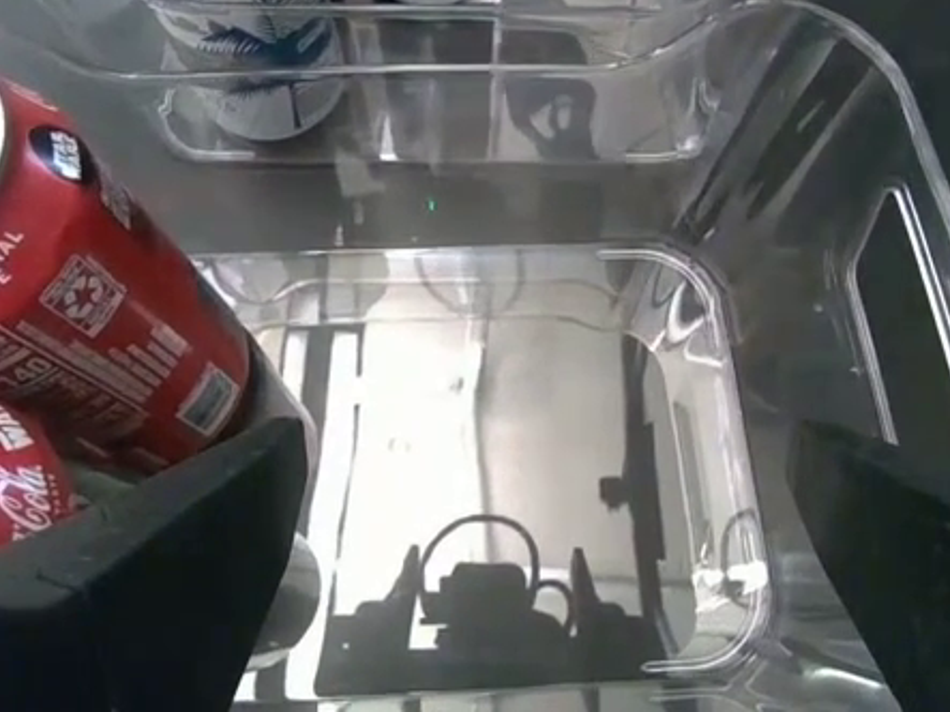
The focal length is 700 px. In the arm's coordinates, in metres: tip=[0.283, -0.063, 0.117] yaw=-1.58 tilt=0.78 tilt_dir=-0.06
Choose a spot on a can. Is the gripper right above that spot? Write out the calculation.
Can: pixel (1, 284)
Spot straight below the gripper: (510, 553)
Offset right in the picture: about -0.098 m
Offset up in the picture: about 0.030 m
Picture right, in the arm's axes = (cos(yaw), sin(yaw)) = (cos(-1.58), sin(-1.58)) = (-0.009, -1.000)
Picture up, in the arm's axes = (-sin(yaw), cos(yaw)) = (1.000, -0.009)
Move = offset right * picture right + offset up * picture up = -0.098 * (-0.009, -1.000) + 0.030 * (1.000, -0.009) = (0.031, 0.098) m
Goal = tip + move = (0.283, -0.063) + (0.031, 0.098) = (0.314, 0.035) m
Length of the move = sqrt(0.031^2 + 0.098^2) = 0.103 m
Lined up (within 0.02 m)? 0.103 >= 0.02, so no
